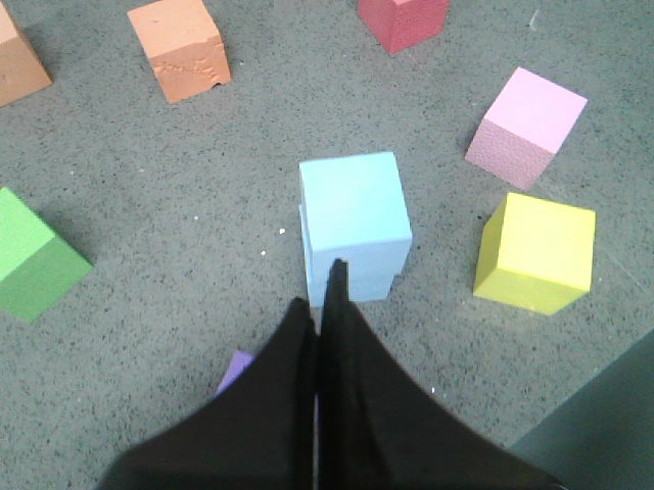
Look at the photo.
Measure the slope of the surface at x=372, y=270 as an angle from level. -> approx. 90 deg
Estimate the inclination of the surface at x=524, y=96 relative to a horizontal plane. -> approx. 1 deg
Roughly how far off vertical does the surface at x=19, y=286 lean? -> approx. 1 deg
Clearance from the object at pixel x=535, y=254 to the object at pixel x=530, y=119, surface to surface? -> approx. 41 millimeters
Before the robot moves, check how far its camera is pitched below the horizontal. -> approx. 67 deg
